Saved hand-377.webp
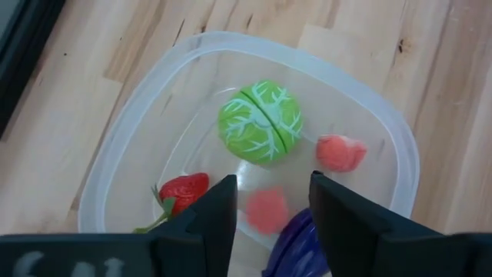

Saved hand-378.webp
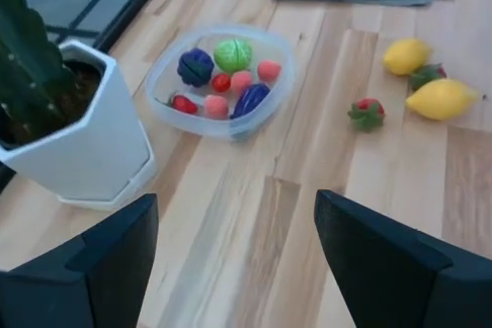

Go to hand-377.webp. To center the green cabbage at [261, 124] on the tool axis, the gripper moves 3 millimeters left and 17 millimeters up.
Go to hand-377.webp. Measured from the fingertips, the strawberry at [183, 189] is 70 millimeters away.
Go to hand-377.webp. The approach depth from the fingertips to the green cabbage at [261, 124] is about 37 millimeters.
